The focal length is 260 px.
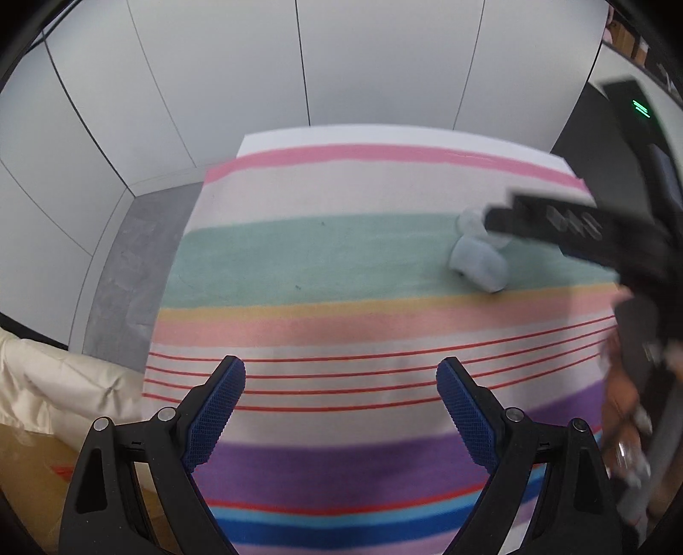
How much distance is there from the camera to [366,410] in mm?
171

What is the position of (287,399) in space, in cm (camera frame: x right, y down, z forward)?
(-3.8, 8.0, 17.5)

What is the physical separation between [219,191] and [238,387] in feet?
0.785

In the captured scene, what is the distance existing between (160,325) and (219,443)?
0.375ft

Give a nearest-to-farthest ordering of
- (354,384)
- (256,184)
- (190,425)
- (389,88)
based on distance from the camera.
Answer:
(190,425)
(354,384)
(256,184)
(389,88)

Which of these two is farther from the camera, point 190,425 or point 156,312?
point 156,312

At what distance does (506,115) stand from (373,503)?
3.304ft

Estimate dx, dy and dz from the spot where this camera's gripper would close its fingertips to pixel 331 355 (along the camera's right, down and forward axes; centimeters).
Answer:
(-0.6, 1.4, 5.7)

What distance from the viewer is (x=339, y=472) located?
0.499 feet

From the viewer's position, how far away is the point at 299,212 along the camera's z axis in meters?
0.243

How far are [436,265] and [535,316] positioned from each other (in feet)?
0.363

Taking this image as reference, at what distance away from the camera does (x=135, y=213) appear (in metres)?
0.884

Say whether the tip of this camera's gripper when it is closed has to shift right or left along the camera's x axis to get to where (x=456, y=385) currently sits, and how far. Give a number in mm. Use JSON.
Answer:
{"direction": "right", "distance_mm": 46}

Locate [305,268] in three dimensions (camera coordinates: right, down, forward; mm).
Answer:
(-28, -17, 217)

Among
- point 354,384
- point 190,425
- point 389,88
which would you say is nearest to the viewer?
point 190,425

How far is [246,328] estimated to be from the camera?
19.7cm

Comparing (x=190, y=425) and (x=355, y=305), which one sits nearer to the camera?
(x=190, y=425)

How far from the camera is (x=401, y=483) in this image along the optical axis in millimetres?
147

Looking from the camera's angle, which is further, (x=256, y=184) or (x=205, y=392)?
(x=256, y=184)

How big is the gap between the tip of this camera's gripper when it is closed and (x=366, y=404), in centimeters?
6.6

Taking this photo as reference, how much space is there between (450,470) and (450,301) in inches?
5.36

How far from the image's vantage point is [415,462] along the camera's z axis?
15.3 centimetres

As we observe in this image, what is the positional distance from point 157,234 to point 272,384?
960mm

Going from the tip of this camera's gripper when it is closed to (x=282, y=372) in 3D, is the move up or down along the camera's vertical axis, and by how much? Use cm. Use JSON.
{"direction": "down", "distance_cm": 2.6}

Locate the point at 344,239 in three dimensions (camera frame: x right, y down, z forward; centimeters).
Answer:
(0.4, -4.4, 22.8)

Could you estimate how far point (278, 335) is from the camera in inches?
7.66

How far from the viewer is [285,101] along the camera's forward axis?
2.084 feet
